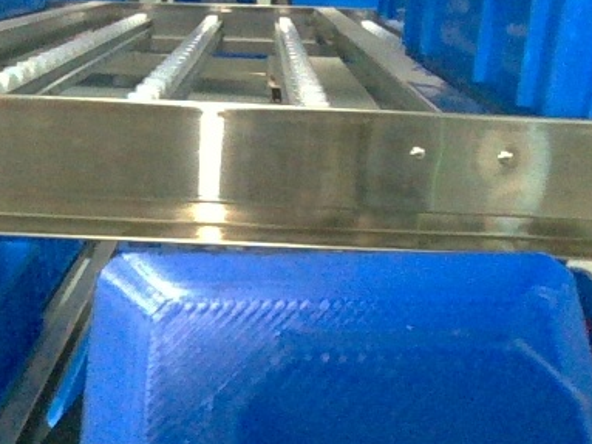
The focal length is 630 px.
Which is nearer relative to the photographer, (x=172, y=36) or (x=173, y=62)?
(x=173, y=62)

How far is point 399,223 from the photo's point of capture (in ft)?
1.383

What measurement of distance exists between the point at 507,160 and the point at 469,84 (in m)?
0.162

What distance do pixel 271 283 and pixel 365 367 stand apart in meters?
0.015

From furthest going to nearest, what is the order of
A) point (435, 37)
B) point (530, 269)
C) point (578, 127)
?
1. point (435, 37)
2. point (578, 127)
3. point (530, 269)

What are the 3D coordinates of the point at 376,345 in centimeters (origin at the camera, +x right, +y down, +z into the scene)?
(0.9, 1.4, 7.3)

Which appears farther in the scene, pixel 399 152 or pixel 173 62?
pixel 173 62

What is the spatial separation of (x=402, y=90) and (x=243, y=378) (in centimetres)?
50.3

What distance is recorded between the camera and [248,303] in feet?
0.246

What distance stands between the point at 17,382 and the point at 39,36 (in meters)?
0.520

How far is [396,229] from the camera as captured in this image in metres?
0.424

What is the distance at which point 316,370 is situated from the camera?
0.071 meters

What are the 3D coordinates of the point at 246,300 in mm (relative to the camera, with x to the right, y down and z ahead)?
(-6, 10, 75)

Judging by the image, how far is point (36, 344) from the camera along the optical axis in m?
1.028

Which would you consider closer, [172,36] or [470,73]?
[470,73]

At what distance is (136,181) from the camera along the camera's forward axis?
1.347 feet

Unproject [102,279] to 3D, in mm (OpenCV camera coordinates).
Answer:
(-24, 7, 77)

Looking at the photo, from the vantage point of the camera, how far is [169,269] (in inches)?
3.07

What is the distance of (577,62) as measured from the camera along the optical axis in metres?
0.408

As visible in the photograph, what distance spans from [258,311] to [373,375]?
15 mm

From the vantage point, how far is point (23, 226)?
1.380 ft

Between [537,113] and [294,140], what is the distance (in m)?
0.167

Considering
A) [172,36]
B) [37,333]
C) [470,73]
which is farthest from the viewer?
[172,36]
